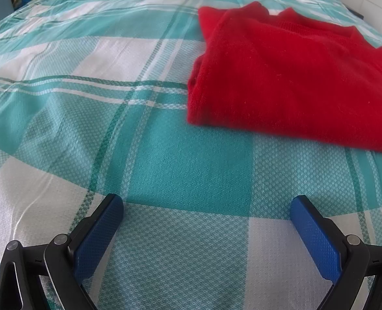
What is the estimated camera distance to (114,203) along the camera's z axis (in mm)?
89

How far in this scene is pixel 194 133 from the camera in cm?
12.0

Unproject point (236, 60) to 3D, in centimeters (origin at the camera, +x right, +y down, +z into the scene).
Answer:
(3.0, -6.4, 12.3)

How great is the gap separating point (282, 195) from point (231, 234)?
0.034 m

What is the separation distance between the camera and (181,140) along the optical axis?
11.8 centimetres

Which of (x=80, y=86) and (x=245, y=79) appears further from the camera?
(x=80, y=86)

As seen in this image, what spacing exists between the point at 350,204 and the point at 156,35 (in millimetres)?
235

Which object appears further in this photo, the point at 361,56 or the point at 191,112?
the point at 361,56

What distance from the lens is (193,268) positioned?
0.260 ft

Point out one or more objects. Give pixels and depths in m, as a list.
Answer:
- red sweater (312,86): 0.122 m
- bed (78,105): 0.134 m

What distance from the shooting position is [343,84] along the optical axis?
121 mm

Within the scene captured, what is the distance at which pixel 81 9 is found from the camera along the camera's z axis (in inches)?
10.53

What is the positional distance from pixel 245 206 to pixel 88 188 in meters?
0.083

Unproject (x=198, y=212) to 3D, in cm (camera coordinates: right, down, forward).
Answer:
(0.3, 2.8, 9.4)

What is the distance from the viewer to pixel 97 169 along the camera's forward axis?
10.6 cm

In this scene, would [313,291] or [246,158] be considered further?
[246,158]

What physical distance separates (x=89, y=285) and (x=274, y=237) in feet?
0.300

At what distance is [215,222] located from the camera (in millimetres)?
91
